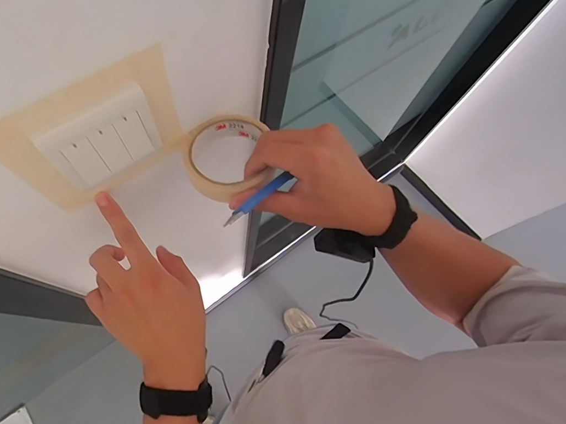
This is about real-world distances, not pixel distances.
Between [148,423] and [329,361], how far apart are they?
0.702ft

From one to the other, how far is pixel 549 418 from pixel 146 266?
0.32m

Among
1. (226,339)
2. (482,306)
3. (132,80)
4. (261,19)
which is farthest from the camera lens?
(226,339)

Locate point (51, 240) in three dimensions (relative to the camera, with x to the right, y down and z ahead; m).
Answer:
(-0.246, 0.030, 0.333)

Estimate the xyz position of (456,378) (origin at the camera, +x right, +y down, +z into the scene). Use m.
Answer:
(0.136, 0.132, 0.281)

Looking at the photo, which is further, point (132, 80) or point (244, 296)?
point (244, 296)

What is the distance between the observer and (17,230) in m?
0.29

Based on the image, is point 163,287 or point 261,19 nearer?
point 261,19

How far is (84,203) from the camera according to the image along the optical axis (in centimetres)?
31.0

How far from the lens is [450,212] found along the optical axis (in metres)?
1.92

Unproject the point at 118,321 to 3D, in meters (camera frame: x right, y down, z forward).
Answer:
(-0.162, 0.108, 0.314)

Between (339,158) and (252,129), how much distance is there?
0.11m

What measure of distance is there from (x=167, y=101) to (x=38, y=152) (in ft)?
0.35

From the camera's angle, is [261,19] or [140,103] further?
[261,19]

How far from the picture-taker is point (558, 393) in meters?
0.22

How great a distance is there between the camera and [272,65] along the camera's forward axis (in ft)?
1.06

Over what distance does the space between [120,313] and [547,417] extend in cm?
32.6

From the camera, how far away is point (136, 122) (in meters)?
0.27

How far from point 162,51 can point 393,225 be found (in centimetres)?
25.4

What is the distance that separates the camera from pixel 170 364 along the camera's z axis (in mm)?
312

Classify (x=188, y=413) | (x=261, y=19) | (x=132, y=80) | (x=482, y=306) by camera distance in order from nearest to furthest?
1. (x=132, y=80)
2. (x=261, y=19)
3. (x=188, y=413)
4. (x=482, y=306)

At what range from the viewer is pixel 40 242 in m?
0.32

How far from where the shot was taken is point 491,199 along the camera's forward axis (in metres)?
1.68
